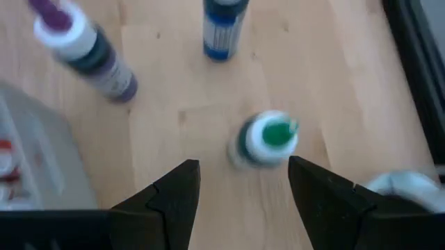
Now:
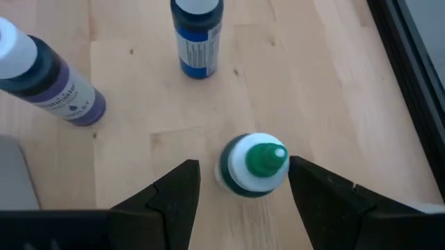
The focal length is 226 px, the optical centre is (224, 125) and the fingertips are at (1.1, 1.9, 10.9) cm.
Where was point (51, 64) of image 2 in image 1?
[104, 48]
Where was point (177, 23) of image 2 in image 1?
[207, 7]
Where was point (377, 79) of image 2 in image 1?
[382, 63]
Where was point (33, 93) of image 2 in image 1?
[89, 71]
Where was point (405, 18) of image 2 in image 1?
[415, 12]
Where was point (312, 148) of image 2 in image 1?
[321, 128]
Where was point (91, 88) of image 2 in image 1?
[128, 69]
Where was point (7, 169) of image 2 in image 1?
[58, 139]
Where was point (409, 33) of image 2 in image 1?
[416, 25]
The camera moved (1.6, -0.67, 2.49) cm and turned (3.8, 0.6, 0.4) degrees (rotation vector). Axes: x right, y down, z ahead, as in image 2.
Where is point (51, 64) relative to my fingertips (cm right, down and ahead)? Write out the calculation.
Match in image 1: (104, 48)
Lens distortion: small
Without the rotation = (104, 48) rotated by (-3.8, -0.6, -0.4) degrees = (103, 65)
Shift in x = 103 − 51 = 52 px
Pixels from centre = 103 − 224 = -121 px
Depth = (focal length × move right − pixels from centre × move ahead) ÷ shift = (226 × 1.6 − (-121) × 2.49) ÷ 52 = (361.6 − (-301.29)) ÷ 52 = 662.89 ÷ 52 = 12.7 cm
Right of the camera = (x − centre x) × depth ÷ focal length = (51 − 224) × 12.7 ÷ 226 = -9.7 cm
Down from the camera = (y − centre y) × depth ÷ focal length = (64 − 125) × 12.7 ÷ 226 = -3.4 cm
From the fingertips = (right, down, depth) − fingertips = (-9.7, -3.4, 12.7) − (1.1, 1.9, 10.9) = (-10.8, -5.3, 1.8) cm
Between the fingers? no
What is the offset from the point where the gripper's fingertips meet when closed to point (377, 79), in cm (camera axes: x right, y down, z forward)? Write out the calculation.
Match in image 1: (382, 63)
Lens distortion: small
Without the rotation = (382, 63) rotated by (-3.8, -0.6, -0.4) degrees = (376, 78)
Shift in x = 376 − 377 = -1 px, too small to triangulate
Depth ≈ 22.2 cm
Right of the camera ≈ 15.2 cm
Down from the camera ≈ -4.6 cm
From the fingertips = (right, down, depth) − fingertips = (15.2, -4.6, 22.2) − (1.1, 1.9, 10.9) = (14.1, -6.5, 11.3) cm
Between the fingers? no
